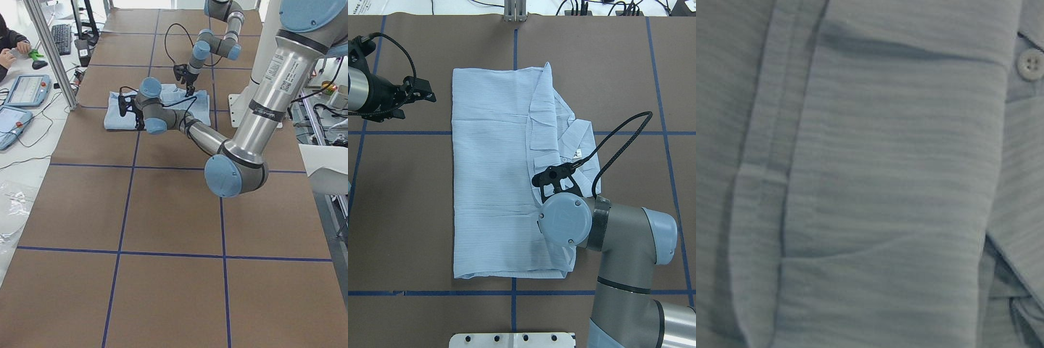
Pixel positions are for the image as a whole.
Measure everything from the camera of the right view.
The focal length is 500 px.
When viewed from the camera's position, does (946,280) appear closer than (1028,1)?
Yes

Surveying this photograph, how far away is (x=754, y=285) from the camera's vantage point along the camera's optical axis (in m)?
0.158

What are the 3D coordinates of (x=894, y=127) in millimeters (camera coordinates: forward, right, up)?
(176, 9, 16)

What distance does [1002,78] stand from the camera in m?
0.182

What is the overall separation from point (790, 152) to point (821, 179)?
0.013 m

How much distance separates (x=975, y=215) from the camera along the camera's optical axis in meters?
0.168

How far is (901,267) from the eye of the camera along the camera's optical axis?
0.526ft

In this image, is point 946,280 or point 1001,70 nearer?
point 946,280

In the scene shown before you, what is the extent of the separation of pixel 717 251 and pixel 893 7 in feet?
0.338

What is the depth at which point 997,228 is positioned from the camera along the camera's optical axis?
0.174 m

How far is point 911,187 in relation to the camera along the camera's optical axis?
172 mm

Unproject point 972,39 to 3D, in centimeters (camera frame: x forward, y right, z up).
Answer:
(18.5, 3.8, 5.0)

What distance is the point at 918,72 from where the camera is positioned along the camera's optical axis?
0.593 ft

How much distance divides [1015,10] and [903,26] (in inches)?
1.72

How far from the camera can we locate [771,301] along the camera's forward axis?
0.518 ft

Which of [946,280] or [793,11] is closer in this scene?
[946,280]

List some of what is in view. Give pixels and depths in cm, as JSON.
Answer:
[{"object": "white button", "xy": [1031, 64], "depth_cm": 19.2}]
